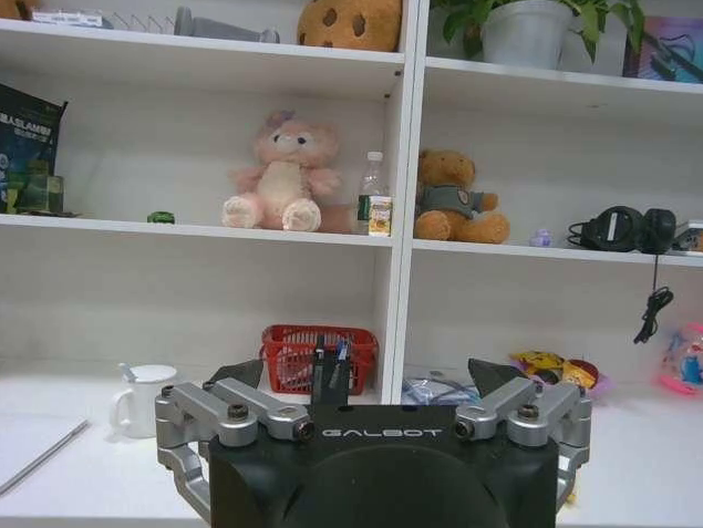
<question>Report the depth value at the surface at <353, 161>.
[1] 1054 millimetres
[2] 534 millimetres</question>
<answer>[1] 1054 millimetres</answer>
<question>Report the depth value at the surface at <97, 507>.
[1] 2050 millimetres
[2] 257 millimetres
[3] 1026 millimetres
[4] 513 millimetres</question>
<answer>[4] 513 millimetres</answer>
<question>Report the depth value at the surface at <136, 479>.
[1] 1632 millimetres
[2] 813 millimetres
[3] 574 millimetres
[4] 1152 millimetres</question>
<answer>[3] 574 millimetres</answer>
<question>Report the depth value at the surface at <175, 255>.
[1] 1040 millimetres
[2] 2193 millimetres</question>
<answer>[1] 1040 millimetres</answer>
